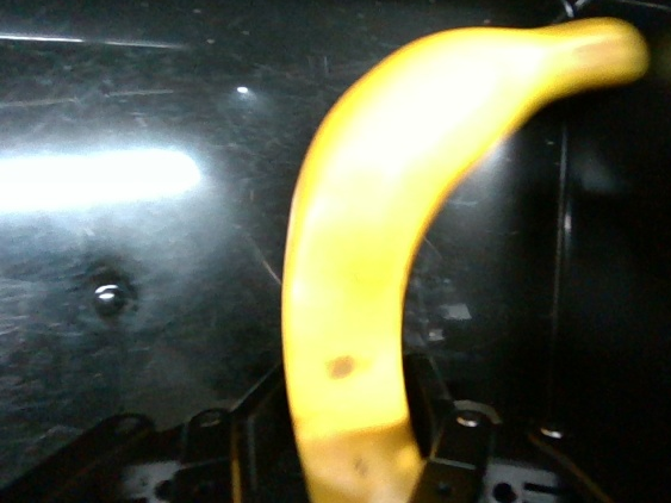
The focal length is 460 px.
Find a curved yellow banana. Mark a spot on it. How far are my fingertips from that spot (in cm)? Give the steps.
Where the fingertips would meet: at (356, 396), depth: about 16.4 cm
Curved yellow banana: at (420, 118), depth: about 12.0 cm
Ahead = object depth - fingertip depth = 12.0 - 16.4 = -4.4 cm
Right of the fingertips: about 1.9 cm
Down from the fingertips: about -8.9 cm
Total distance = sqrt(ahead^2 + right^2 + down^2) = sqrt((-4.4)^2 + 1.9^2 + (-8.9)^2) = 10.1 cm
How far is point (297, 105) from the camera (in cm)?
14.9
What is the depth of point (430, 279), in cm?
15.4
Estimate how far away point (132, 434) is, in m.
0.106
